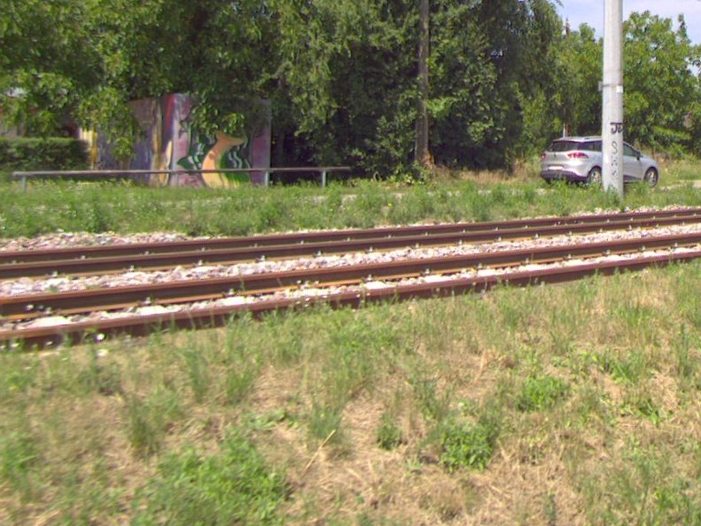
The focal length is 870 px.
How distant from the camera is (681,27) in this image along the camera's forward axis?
152 ft

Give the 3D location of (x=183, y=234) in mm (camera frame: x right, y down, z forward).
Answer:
(-1957, -349, 10985)

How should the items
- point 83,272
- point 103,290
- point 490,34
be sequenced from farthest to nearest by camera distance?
point 490,34
point 83,272
point 103,290

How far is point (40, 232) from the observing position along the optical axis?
10.5 metres

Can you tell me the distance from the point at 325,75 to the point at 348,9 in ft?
5.46

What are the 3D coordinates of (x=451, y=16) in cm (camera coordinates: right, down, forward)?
(267, -628, 2263)

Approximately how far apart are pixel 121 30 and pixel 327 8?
4.94 m

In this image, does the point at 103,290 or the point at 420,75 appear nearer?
the point at 103,290

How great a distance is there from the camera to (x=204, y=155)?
2303 cm

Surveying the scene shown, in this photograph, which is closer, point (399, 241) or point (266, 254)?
point (266, 254)

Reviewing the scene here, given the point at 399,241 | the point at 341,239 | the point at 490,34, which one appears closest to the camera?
the point at 399,241

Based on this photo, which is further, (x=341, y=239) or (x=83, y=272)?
(x=341, y=239)

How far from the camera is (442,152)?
950 inches

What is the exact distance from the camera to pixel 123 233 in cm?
1081

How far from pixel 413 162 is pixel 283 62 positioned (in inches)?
167

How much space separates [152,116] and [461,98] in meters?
8.45

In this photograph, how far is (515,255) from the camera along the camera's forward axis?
345 inches

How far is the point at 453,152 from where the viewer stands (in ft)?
79.3

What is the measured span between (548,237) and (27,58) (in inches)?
646

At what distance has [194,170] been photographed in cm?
1986

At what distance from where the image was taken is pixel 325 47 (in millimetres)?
22102

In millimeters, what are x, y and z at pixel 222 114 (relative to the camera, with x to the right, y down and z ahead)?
(-3183, -3646, 22778)

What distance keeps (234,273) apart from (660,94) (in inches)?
1616
